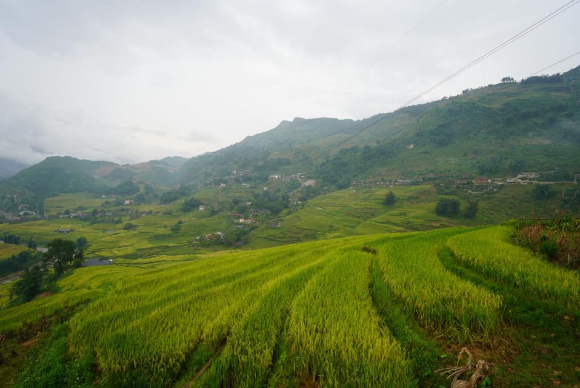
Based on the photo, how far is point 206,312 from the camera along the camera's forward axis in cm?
563

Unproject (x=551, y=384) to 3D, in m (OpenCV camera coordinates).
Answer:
(4.05, 2.95, 3.33)

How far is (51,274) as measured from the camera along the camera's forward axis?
40094 mm

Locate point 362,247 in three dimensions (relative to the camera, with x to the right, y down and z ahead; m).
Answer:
(4.36, 3.24, 13.02)

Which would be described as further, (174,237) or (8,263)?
(174,237)

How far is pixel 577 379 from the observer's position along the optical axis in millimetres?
3330

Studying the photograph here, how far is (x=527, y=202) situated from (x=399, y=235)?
79.3m

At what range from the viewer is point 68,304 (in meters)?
8.35

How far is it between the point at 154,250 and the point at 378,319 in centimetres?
7783

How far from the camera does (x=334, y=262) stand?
9242 millimetres

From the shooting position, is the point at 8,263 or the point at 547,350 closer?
the point at 547,350

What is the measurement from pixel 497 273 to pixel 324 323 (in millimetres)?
6411

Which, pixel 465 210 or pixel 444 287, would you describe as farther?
pixel 465 210

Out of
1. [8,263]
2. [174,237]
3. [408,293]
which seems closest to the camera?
[408,293]

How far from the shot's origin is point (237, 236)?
76750 millimetres

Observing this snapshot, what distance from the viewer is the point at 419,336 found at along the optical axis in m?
4.53

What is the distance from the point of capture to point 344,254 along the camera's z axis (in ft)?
35.3

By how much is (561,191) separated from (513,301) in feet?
312

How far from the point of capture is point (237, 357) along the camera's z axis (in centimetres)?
389

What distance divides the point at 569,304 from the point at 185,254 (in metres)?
70.7

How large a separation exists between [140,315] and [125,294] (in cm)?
261

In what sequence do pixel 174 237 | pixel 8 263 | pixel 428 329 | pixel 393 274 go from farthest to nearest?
pixel 174 237 → pixel 8 263 → pixel 393 274 → pixel 428 329

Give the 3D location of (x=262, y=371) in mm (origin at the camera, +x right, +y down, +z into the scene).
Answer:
(-471, 3003, 3637)
